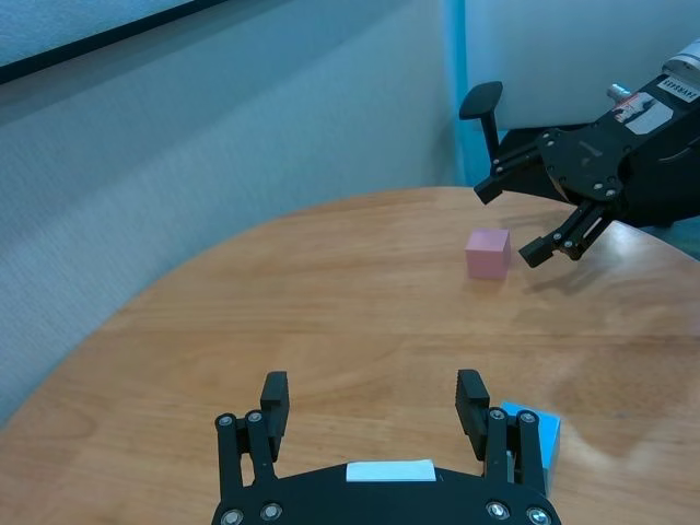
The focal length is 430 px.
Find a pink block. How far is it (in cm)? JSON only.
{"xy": [489, 245], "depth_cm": 34.5}
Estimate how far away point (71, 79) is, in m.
0.419
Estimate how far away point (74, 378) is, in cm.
40.9
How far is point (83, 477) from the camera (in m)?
0.314
